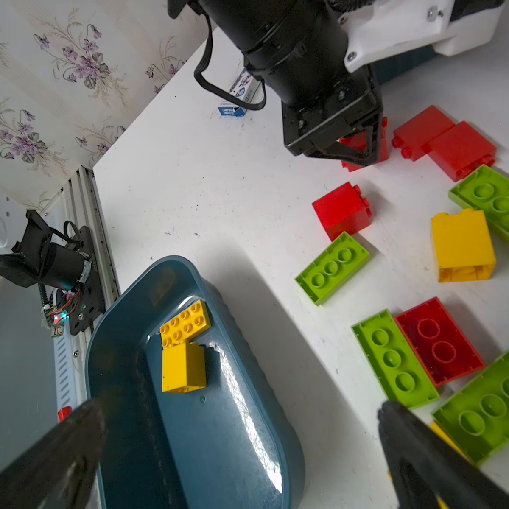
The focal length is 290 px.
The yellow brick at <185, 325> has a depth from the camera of 13 inches.
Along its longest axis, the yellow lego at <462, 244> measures 2 inches.
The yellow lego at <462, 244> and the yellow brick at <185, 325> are 10 inches apart.
